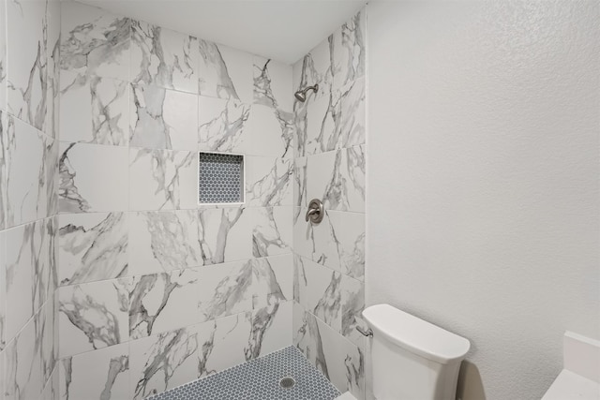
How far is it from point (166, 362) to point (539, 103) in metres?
2.11

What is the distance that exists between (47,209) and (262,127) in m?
1.25

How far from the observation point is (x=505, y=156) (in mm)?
819

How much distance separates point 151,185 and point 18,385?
3.13ft

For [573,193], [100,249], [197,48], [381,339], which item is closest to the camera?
[573,193]

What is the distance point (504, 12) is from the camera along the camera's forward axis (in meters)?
0.82

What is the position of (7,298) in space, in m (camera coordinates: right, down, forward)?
(-0.87, 0.29, 0.76)

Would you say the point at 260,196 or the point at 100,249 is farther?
the point at 260,196

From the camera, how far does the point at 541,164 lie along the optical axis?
2.44 ft

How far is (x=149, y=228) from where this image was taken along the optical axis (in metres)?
1.48

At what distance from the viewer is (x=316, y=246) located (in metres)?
1.70

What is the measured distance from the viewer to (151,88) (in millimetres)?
1480

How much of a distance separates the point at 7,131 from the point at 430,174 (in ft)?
4.72

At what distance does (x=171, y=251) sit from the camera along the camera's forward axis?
154 cm

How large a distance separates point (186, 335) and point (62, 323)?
2.01 ft

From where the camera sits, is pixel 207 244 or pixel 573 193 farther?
pixel 207 244

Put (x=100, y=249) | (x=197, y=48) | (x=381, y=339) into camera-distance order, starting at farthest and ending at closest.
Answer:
(x=197, y=48) > (x=100, y=249) > (x=381, y=339)

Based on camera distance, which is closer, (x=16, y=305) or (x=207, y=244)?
(x=16, y=305)

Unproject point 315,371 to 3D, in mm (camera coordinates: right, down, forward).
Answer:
(103, 1142, 1692)

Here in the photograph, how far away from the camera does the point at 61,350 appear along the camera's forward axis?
1.28 meters

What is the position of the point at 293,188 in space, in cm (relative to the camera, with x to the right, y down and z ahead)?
(-5, -9, 194)

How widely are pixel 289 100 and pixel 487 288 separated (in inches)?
65.9

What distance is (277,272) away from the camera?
6.21 feet
